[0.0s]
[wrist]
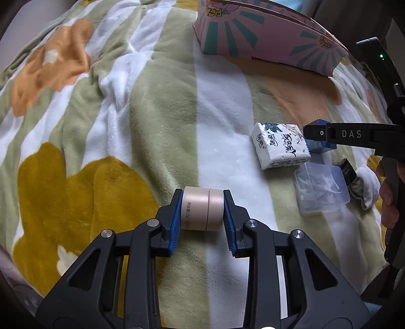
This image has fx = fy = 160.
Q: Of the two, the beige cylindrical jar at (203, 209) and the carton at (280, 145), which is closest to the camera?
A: the beige cylindrical jar
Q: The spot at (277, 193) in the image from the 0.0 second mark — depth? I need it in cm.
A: 14.2cm
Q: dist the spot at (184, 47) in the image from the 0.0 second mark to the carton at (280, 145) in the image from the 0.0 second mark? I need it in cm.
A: 23.5cm
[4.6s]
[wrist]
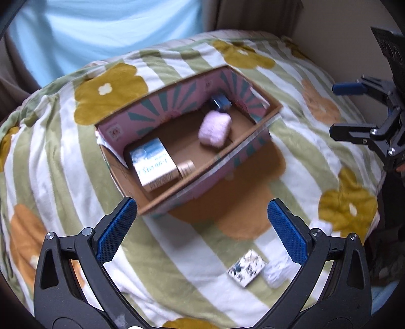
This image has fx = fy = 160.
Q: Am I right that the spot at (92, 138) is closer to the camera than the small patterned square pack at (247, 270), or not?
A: no
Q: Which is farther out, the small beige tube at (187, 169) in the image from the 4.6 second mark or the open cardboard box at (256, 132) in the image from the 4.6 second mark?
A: the small beige tube
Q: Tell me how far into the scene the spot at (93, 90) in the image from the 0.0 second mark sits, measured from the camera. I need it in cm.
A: 17.9cm
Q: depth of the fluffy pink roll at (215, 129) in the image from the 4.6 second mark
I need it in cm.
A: 33.3cm
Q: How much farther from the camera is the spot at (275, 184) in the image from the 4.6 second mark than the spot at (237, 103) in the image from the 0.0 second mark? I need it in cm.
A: 13.3cm
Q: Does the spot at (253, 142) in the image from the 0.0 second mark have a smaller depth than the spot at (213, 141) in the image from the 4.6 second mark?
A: yes
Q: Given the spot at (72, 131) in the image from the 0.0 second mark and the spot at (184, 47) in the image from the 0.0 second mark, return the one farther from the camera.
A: the spot at (184, 47) in the image from the 0.0 second mark
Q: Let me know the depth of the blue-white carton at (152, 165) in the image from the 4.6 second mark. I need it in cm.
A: 28.3cm
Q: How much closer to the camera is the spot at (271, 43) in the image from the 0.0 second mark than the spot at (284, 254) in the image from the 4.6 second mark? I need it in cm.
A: 3.6cm
